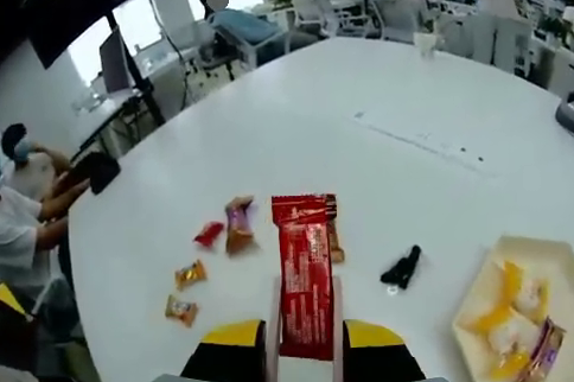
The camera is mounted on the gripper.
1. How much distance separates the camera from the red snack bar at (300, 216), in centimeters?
I'd say 14 cm.
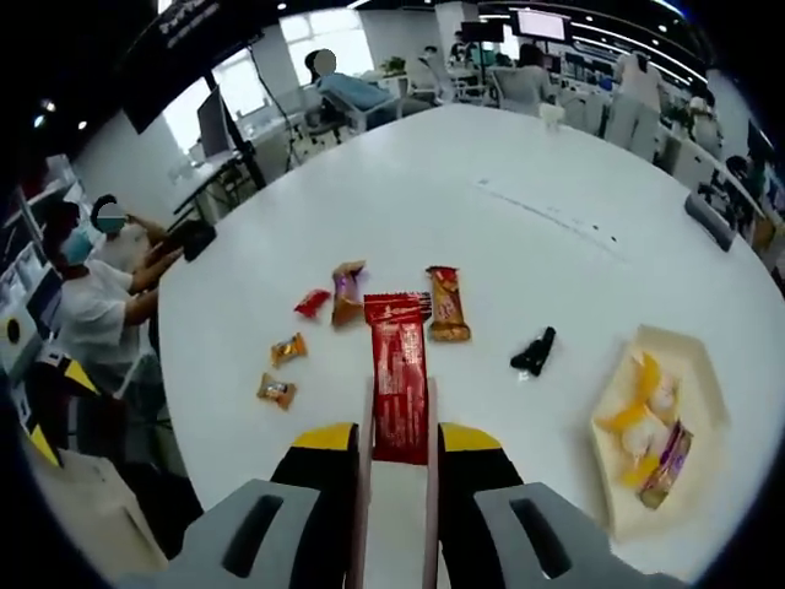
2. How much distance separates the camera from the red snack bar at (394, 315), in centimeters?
I'd say 14 cm.
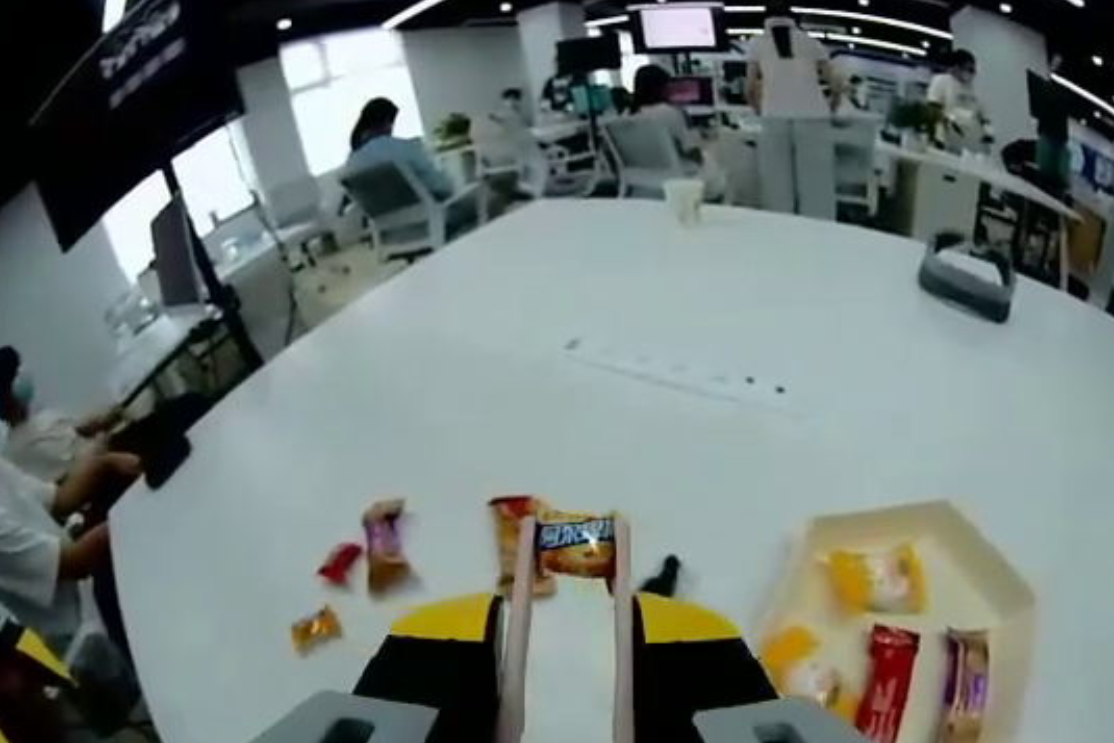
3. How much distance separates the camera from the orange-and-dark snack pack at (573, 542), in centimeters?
I'd say 12 cm.
